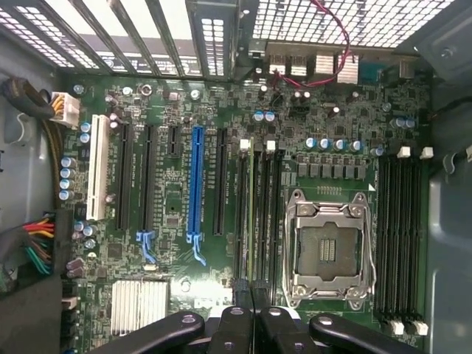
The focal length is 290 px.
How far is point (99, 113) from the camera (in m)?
0.252
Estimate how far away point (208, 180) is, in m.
0.254
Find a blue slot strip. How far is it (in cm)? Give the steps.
Pixel: (194, 219)
Opposite edges: (194, 127), (196, 259)
Apparent size = √((196 - 194)² + (259 - 127)²) = 132 px
Physical size ≈ 10.9 cm
Distance from the camera = focal length × physical size / apparent size = 290 × 10.9 / 132 = 23.9 cm
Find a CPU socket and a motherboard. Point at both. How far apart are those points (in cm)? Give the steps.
CPU socket: at (327, 254), depth ≈ 25.3 cm
Motherboard: at (200, 186), depth ≈ 25.0 cm
Gap across the image ≈ 12.5 cm
Depth gap = 25.3 - 25.0 = 0.3 cm
Straight-line distance = √(gap across the image² + depth gap²) = √(12.5² + 0.3²) = 12.5 cm
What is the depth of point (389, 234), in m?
0.256
